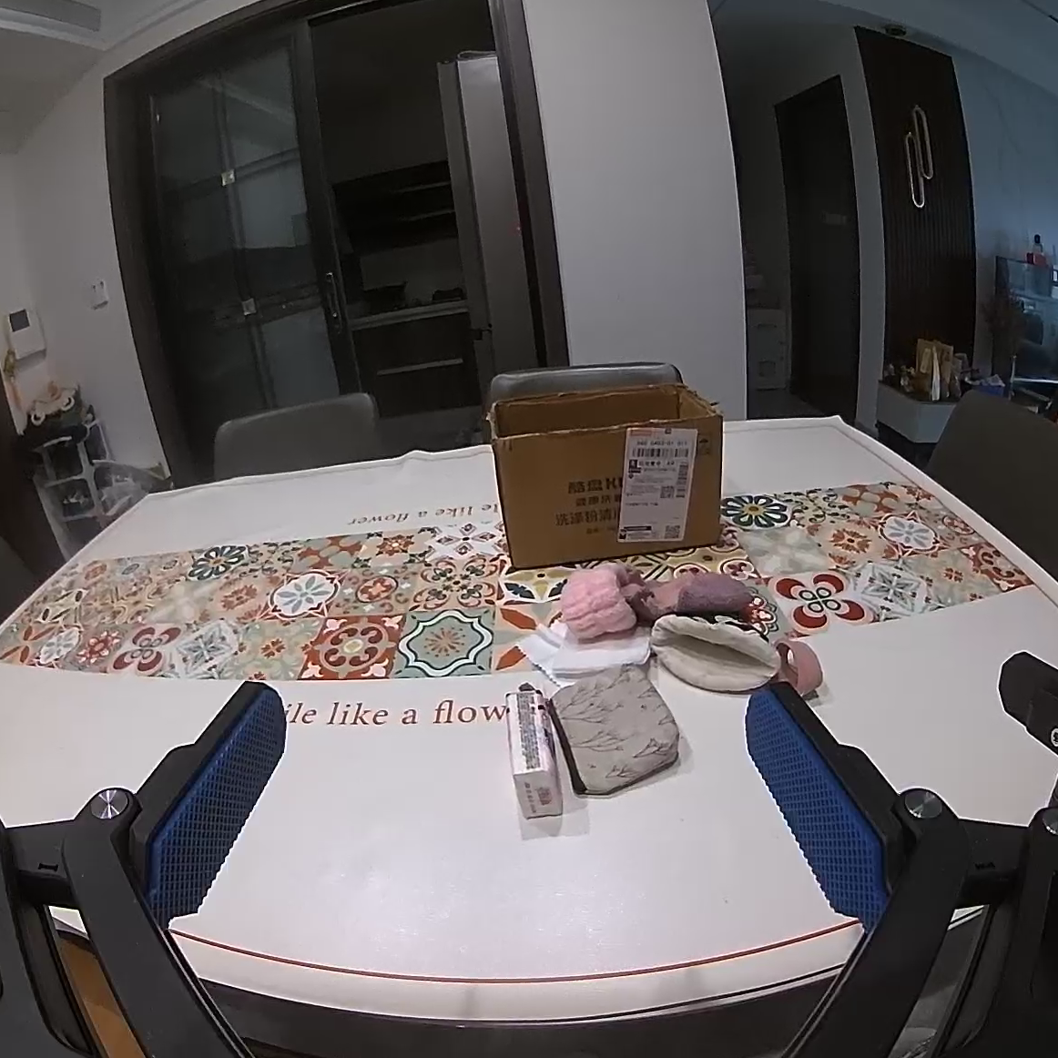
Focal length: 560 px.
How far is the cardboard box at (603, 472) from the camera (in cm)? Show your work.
Physical span ≈ 23.0 cm
Edge pixels: (498, 486), (721, 457)
Span in pixels = sqrt((721 - 498)^2 + (486 - 457)^2) = 225 px
Depth = focal length * physical span / span in pixels = 560 * 23.0 / 225 = 57.2 cm
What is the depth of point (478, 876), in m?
0.29
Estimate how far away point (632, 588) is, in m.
0.49
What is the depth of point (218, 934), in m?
0.25
